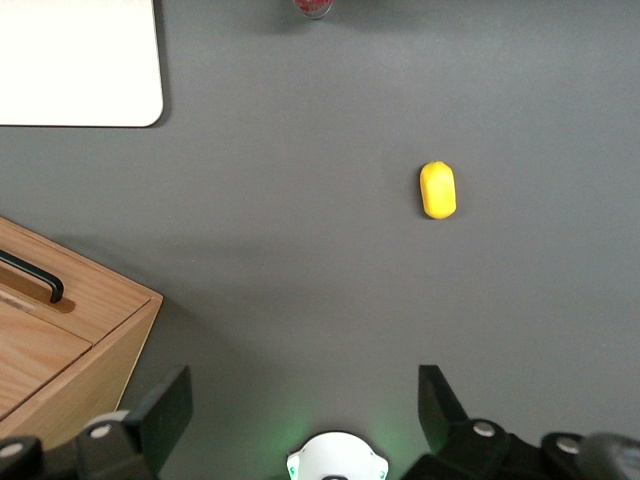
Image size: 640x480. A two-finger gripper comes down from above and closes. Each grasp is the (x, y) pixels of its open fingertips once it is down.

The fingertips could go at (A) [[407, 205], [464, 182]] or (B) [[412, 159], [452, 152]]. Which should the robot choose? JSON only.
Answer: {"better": "A", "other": "slips"}

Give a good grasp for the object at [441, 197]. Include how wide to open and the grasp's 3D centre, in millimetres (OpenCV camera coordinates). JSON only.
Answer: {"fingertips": [[413, 192], [456, 186]], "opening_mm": 62, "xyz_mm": [160, -74, 558]}

